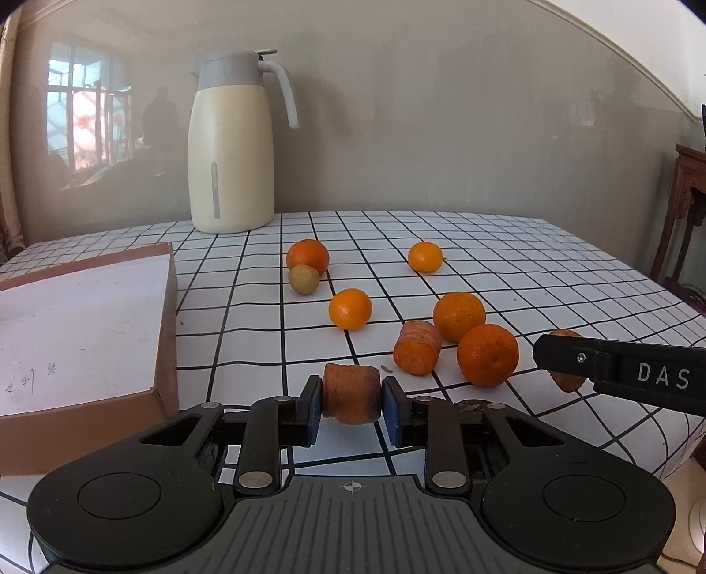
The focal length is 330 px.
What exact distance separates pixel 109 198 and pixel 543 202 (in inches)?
36.83

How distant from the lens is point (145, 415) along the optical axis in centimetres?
11.6

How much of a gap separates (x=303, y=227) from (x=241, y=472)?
446 millimetres

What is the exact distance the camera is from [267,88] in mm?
438

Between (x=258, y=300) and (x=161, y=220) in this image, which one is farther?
(x=161, y=220)

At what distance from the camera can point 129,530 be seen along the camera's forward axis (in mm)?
38

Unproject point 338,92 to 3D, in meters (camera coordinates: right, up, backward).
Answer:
(-0.025, 0.371, -0.489)

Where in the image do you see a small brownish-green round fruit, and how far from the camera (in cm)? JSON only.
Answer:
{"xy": [304, 279], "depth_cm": 28.2}

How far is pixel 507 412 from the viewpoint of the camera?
0.088m

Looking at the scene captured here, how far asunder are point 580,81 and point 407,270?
730 millimetres

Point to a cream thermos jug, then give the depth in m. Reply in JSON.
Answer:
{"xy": [230, 146], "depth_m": 0.386}

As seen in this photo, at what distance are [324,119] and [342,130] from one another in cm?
3.7

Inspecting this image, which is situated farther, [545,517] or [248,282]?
[248,282]

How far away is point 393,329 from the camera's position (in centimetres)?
25.3

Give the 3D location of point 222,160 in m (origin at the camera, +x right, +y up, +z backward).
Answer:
(-0.175, 0.196, -0.390)

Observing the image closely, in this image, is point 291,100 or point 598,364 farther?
point 291,100

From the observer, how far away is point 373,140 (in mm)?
542

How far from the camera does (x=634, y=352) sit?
8.1 cm

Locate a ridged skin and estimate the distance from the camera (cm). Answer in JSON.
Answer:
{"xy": [351, 393], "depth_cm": 13.3}

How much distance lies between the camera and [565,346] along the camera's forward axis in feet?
0.422
